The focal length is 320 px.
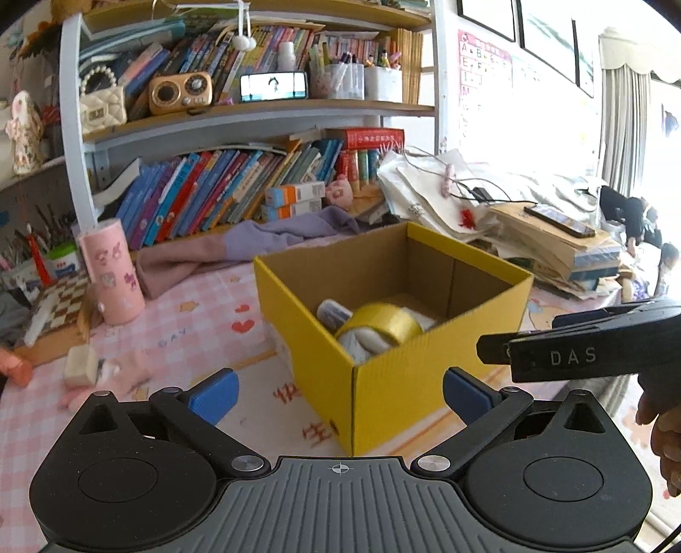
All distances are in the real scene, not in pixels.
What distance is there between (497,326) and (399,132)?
799 millimetres

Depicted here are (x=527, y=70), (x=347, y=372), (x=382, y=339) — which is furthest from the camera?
(x=527, y=70)

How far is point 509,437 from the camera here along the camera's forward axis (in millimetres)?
73

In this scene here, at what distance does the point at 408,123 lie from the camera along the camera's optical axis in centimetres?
101.7

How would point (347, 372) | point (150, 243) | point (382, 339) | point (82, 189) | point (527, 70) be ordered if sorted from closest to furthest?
point (347, 372)
point (382, 339)
point (82, 189)
point (150, 243)
point (527, 70)

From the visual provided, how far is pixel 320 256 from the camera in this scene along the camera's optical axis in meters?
0.39

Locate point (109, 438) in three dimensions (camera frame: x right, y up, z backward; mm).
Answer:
(-58, -36, -57)

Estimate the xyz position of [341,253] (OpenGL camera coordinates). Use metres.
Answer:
(-0.001, 0.050, -0.407)

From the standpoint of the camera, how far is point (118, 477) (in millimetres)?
46

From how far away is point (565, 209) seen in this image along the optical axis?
4.679 ft

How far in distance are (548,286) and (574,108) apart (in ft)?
7.82

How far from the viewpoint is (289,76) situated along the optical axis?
1.914ft

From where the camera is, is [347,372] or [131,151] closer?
[347,372]

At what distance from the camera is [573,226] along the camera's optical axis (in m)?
0.48

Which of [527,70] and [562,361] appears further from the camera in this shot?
[527,70]

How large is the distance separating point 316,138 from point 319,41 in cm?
28.4

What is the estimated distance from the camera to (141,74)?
44.8cm

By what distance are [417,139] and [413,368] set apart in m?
1.02

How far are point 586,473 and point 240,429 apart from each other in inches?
11.56

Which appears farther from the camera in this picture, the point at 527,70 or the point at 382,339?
the point at 527,70

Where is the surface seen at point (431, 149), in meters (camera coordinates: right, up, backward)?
(0.309, 0.497, -0.993)

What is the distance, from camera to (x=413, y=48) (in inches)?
28.09

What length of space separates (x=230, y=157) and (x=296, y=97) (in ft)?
0.67
